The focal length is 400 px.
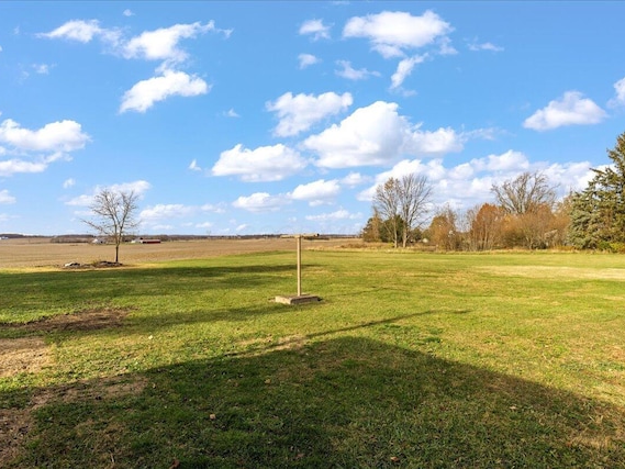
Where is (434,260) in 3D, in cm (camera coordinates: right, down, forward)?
(972, 212, 3208)

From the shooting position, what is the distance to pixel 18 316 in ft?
29.8

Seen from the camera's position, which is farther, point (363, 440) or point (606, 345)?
point (606, 345)

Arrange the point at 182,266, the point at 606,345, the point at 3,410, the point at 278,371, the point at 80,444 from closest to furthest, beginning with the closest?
the point at 80,444, the point at 3,410, the point at 278,371, the point at 606,345, the point at 182,266

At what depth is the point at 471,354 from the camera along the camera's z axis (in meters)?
6.32

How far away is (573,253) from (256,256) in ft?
106

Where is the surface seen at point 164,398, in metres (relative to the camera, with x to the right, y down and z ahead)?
(-1.65, 1.83, 4.43)

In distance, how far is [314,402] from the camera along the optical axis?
4.35 metres

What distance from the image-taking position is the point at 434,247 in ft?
189

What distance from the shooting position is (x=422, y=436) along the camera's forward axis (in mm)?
3642

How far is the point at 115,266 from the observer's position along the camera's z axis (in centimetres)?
2645

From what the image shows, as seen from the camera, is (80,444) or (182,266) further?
(182,266)

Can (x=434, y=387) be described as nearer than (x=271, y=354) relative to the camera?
Yes

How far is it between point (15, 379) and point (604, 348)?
884 cm

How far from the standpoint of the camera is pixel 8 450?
3296 mm

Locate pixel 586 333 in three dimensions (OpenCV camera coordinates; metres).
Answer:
(5.32, 1.93, 7.87)

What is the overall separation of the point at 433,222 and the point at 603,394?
58.0 m

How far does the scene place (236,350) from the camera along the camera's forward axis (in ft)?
20.9

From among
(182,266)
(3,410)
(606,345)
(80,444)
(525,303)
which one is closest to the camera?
(80,444)

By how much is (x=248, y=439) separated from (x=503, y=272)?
68.0ft

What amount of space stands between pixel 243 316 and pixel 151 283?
311 inches

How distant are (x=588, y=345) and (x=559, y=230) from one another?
51.1 metres

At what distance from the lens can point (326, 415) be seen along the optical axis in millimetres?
4033
